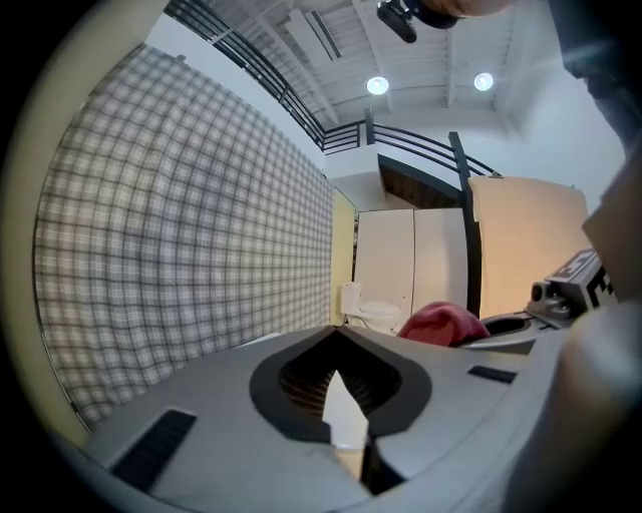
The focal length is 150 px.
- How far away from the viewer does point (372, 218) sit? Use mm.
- 1988 mm
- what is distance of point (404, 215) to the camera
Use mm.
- 1818 mm
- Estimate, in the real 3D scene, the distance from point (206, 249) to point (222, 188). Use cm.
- 26.4 cm
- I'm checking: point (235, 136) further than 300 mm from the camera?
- yes
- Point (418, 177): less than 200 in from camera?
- yes
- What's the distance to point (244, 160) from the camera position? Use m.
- 0.610 m
